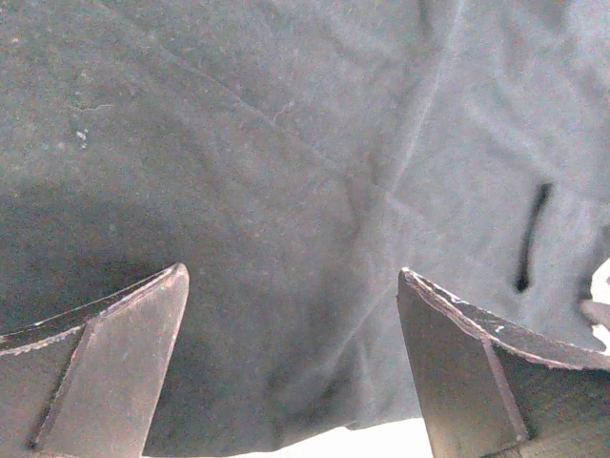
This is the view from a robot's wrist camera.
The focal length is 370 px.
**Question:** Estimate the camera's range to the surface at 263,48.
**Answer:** 6.3 in.

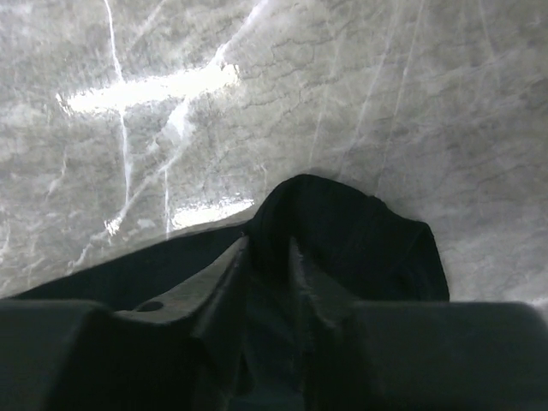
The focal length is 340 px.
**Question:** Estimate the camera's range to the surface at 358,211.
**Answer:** 6.0 in.

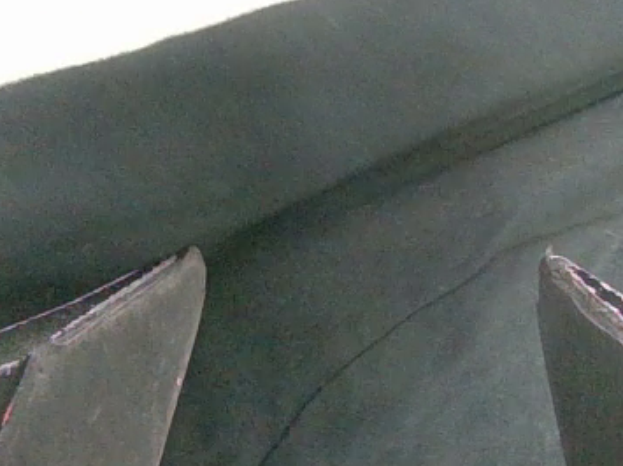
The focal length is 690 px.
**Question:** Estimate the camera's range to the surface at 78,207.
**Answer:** 5.5 in.

